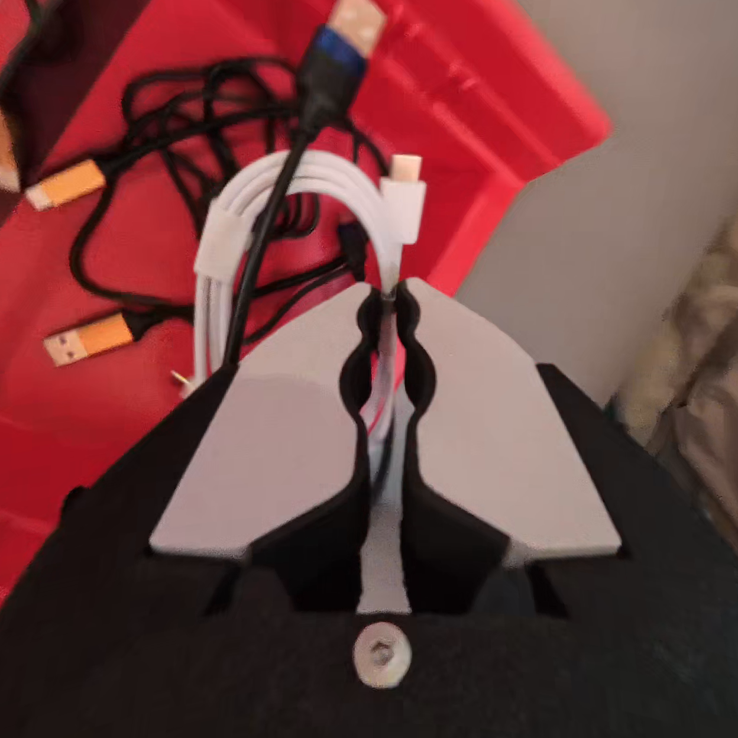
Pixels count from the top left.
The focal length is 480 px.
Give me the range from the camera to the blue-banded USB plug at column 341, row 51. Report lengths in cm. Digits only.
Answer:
10.8
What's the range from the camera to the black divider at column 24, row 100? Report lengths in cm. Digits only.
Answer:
12.4
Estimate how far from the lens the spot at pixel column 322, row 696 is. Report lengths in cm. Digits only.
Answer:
5.0
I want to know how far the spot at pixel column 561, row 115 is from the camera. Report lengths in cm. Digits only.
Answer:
13.8
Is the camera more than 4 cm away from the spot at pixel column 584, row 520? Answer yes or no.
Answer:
Yes
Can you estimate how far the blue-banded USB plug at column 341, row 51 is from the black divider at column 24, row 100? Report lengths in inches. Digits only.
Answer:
3.4
